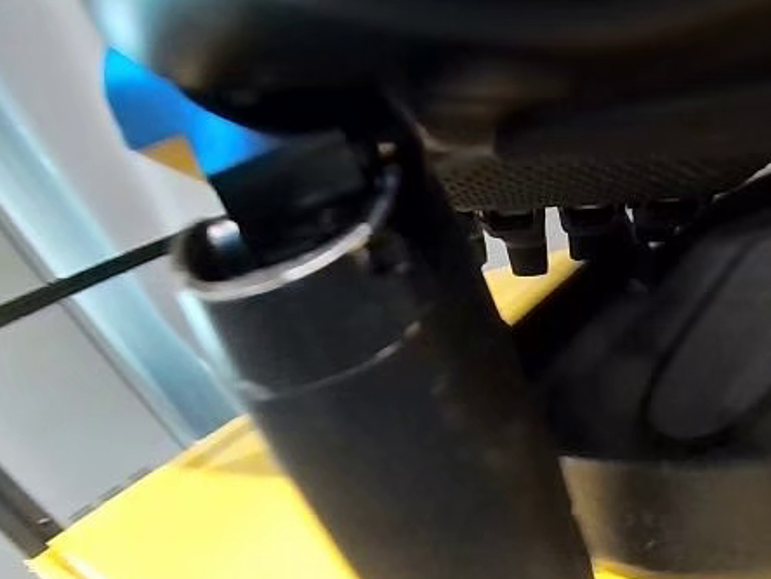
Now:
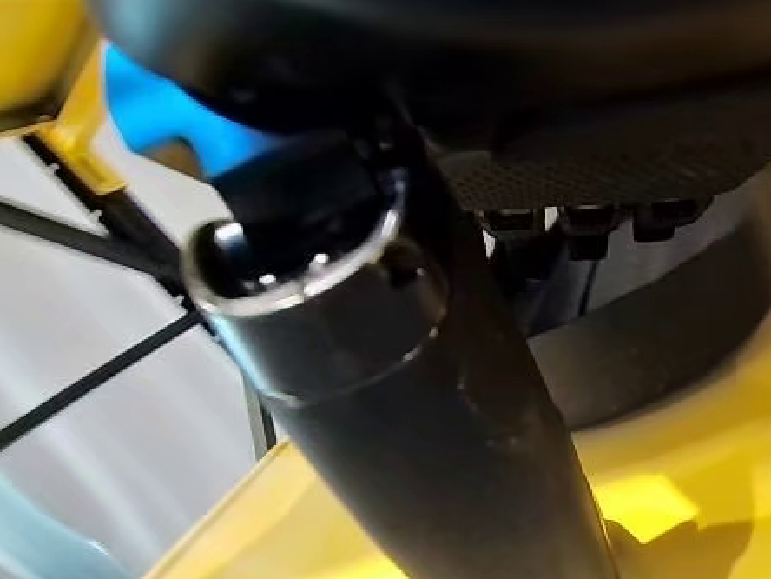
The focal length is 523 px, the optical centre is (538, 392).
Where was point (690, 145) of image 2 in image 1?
on the gripper
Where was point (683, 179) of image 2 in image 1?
on the gripper
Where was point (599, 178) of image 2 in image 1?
on the gripper
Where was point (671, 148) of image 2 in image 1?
on the gripper
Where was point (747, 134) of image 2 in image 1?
on the gripper
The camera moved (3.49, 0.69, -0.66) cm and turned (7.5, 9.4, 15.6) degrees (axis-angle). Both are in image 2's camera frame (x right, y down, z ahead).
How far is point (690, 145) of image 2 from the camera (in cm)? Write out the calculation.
Match in image 1: it moves with the camera, so can't triangulate
Depth ≈ 6.0 cm
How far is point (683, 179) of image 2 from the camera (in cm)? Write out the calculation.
Match in image 1: it moves with the camera, so can't triangulate
Depth ≈ 6.8 cm
